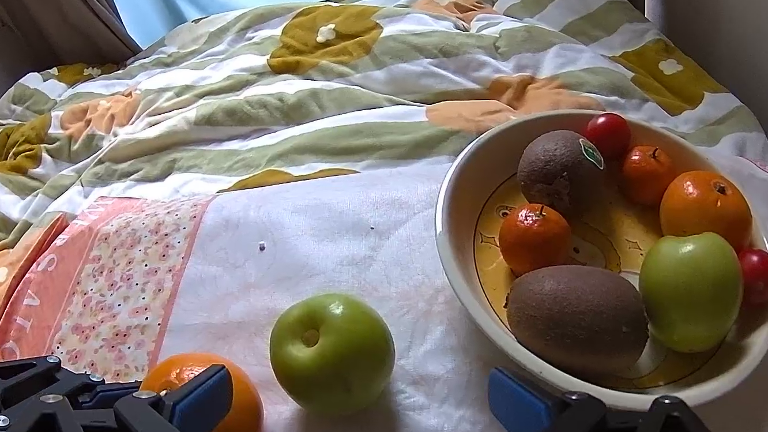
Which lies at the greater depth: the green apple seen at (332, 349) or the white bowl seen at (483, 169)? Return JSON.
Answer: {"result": "white bowl"}
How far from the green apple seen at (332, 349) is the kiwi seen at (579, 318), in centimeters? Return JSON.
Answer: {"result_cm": 9.9}
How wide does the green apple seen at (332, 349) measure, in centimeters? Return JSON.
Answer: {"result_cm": 5.2}
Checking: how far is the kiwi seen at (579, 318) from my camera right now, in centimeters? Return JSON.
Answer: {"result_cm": 15.3}
